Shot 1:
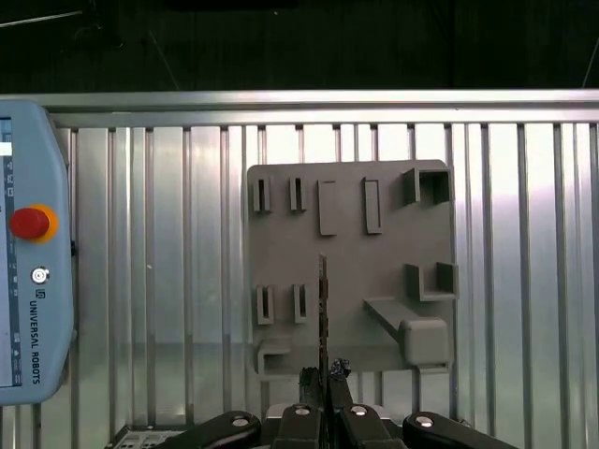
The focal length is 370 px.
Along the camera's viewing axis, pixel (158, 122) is 39 centimeters out.
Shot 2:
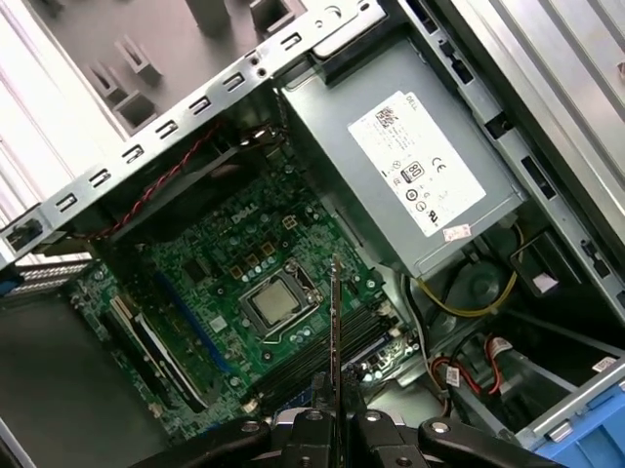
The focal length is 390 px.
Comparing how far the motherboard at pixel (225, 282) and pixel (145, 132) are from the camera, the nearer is pixel (145, 132).
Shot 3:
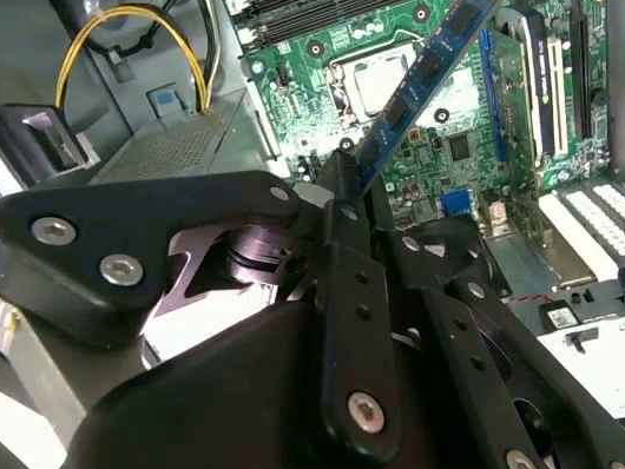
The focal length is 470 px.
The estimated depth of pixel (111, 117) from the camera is 34 centimeters.
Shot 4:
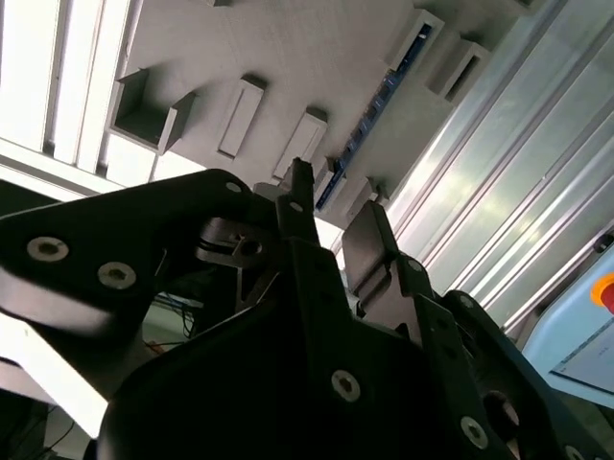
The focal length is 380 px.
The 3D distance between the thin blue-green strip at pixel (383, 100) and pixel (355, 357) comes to 20 centimeters.
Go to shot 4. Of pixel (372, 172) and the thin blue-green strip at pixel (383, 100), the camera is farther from pixel (372, 172).
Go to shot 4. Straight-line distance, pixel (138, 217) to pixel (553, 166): 31 centimeters.
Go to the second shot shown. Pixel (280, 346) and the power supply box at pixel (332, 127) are 22 centimeters apart.
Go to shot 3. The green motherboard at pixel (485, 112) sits 34 centimeters from the camera.
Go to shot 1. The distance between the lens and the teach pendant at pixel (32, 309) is 35 centimeters.
